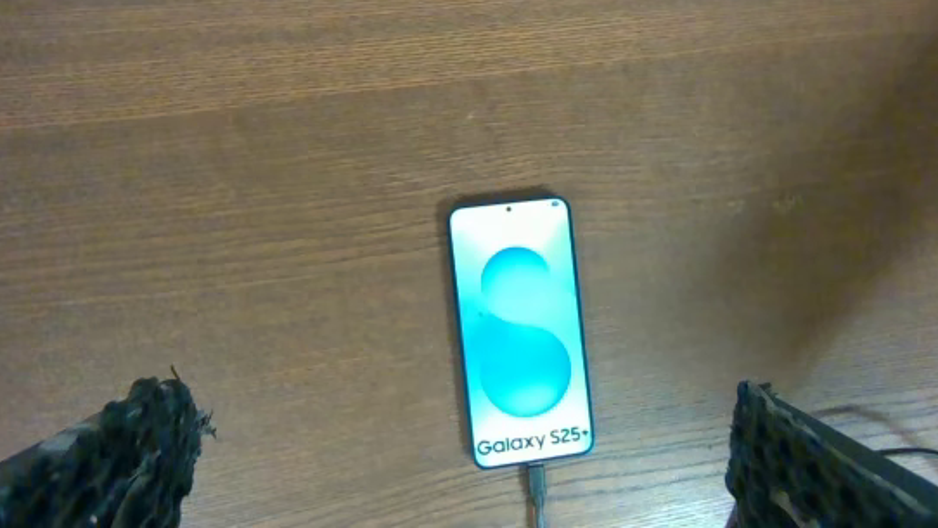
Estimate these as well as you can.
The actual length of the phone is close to 6 inches.
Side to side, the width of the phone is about 3 inches.
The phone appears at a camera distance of 13 inches.
